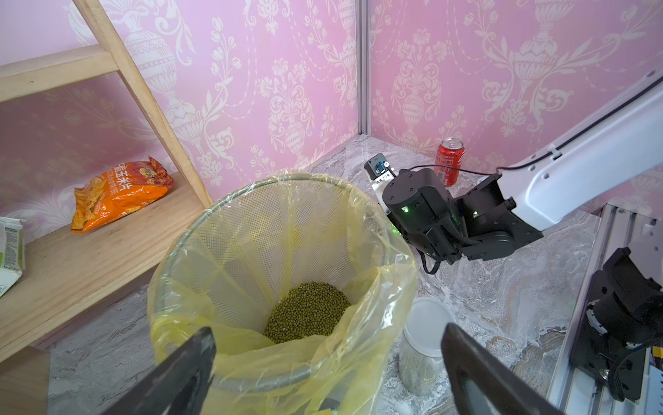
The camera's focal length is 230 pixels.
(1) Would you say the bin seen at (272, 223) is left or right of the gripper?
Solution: The lateral correction needed for the bin seen at (272, 223) is to the left.
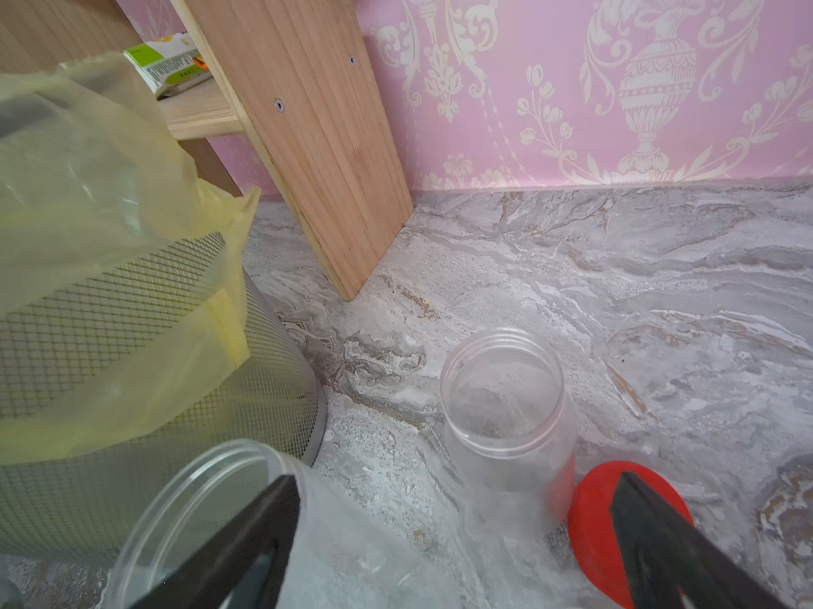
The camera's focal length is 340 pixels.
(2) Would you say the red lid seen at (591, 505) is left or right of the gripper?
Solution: The lateral correction needed for the red lid seen at (591, 505) is to the right.
